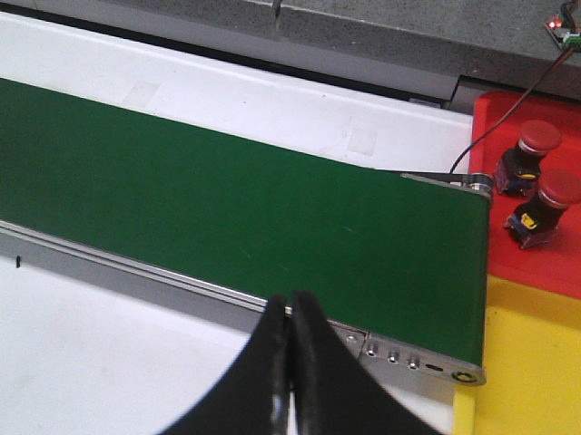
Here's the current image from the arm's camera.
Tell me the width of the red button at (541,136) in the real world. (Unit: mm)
35 mm.
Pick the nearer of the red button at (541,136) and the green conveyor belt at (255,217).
The green conveyor belt.
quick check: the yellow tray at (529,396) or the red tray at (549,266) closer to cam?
The yellow tray.
